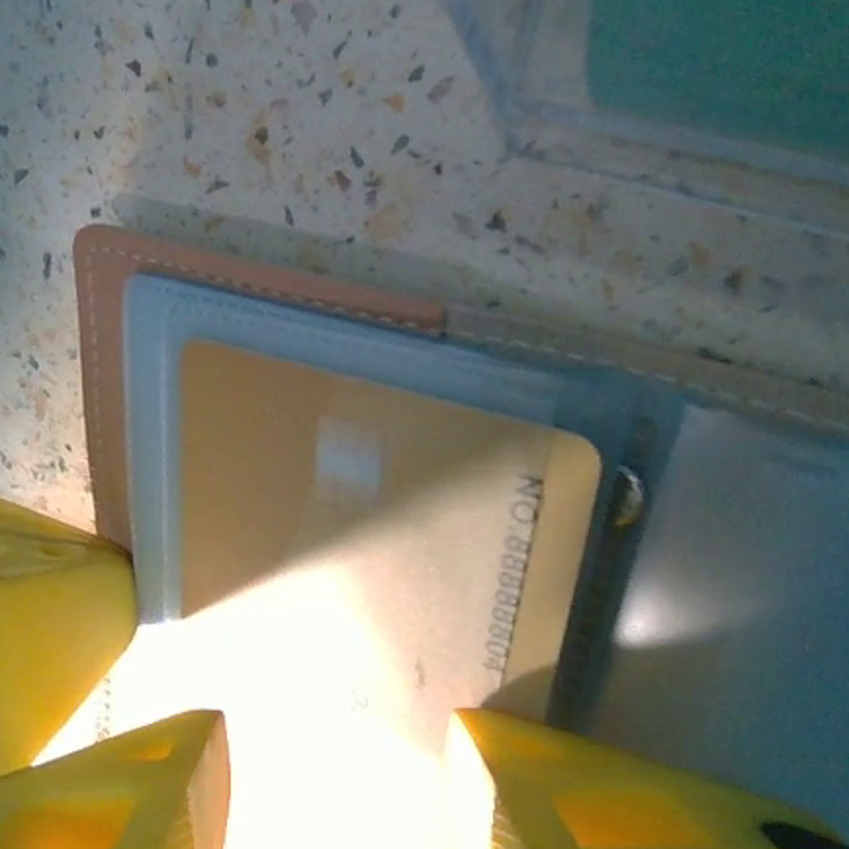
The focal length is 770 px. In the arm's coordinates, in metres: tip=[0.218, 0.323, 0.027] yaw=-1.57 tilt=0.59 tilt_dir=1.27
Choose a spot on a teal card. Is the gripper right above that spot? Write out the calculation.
Teal card: at (767, 57)
Going straight down, the gripper lands at: (390, 696)
Error right in the picture ~ 0.035 m
Error up in the picture ~ 0.074 m
Picture right, in the arm's axes = (cos(yaw), sin(yaw)) = (cos(-1.57), sin(-1.57)) = (0.001, -1.000)
Picture up, in the arm's axes = (-sin(yaw), cos(yaw)) = (1.000, 0.001)
Move = error right * picture right + error up * picture up = 0.035 * (0.001, -1.000) + 0.074 * (1.000, 0.001) = (0.074, -0.035) m
Target = tip + move = (0.218, 0.323) + (0.074, -0.035) = (0.292, 0.288) m
Length of the move = sqrt(0.074**2 + (-0.035)**2) = 0.082 m
Lined up (within 0.02 m)? 0.082 >= 0.02, so no
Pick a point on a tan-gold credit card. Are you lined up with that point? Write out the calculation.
Tan-gold credit card: at (362, 515)
Going straight down, the gripper lands at: (390, 696)
Error right in the picture ~ -0.004 m
Error up in the picture ~ 0.026 m
Picture right, in the arm's axes = (cos(yaw), sin(yaw)) = (cos(-1.57), sin(-1.57)) = (0.001, -1.000)
Picture up, in the arm's axes = (-sin(yaw), cos(yaw)) = (1.000, 0.001)
Move = error right * picture right + error up * picture up = -0.004 * (0.001, -1.000) + 0.026 * (1.000, 0.001) = (0.026, 0.004) m
Target = tip + move = (0.218, 0.323) + (0.026, 0.004) = (0.244, 0.327) m
Length of the move = sqrt(0.026**2 + 0.004**2) = 0.026 m
Lined up (within 0.02 m)? 0.026 >= 0.02, so no
